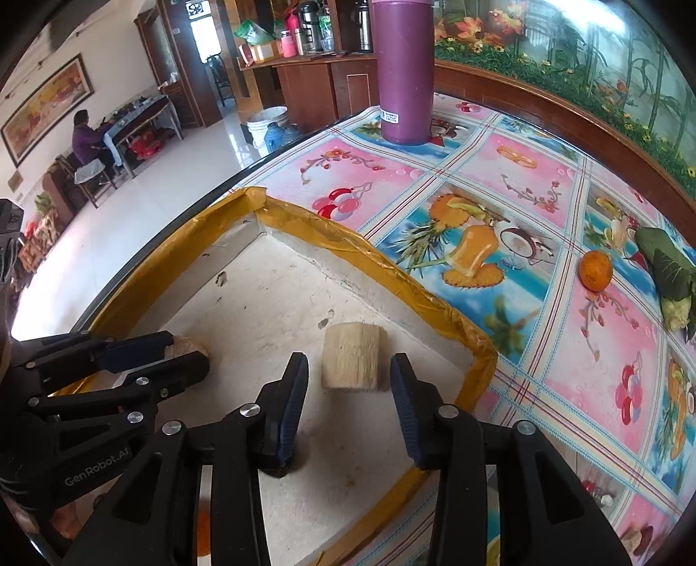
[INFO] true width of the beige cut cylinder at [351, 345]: 2.6 cm
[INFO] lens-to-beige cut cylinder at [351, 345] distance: 11.6 cm
